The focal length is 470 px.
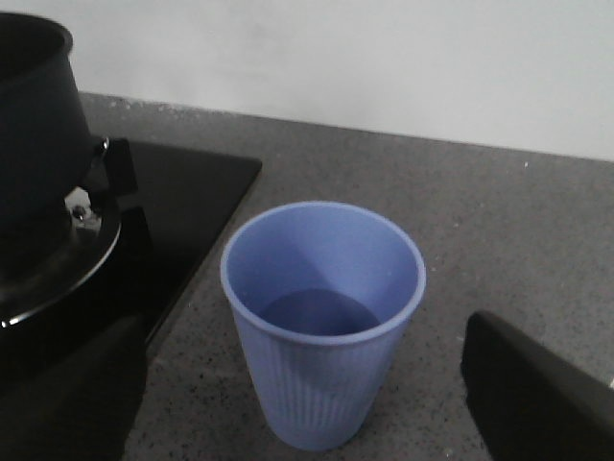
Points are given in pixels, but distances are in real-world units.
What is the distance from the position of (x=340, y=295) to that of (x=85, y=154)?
0.606 ft

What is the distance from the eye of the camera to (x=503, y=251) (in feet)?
1.18

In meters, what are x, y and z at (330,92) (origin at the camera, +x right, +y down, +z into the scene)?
(0.021, -0.133, 0.490)

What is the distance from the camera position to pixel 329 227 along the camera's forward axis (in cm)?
23.4

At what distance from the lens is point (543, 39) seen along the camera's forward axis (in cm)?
42.1

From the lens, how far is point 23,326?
0.926 feet

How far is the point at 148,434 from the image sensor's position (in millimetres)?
237

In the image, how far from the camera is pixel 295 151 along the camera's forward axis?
0.47 metres

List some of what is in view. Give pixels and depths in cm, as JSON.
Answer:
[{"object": "pot", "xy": [35, 126], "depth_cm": 25.0}, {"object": "pale-blue ribbed cup", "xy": [320, 327], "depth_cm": 24.8}]

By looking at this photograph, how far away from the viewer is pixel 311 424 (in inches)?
8.11

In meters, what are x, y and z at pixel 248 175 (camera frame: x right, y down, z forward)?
(-0.056, -0.041, 0.425)

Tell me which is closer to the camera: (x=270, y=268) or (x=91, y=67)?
(x=270, y=268)

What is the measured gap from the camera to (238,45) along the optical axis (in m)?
0.48

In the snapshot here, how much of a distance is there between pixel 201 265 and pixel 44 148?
0.407 ft

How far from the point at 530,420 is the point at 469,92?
0.43 meters

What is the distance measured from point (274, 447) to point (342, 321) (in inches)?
2.73

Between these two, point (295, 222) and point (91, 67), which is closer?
point (295, 222)

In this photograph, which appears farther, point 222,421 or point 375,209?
point 375,209
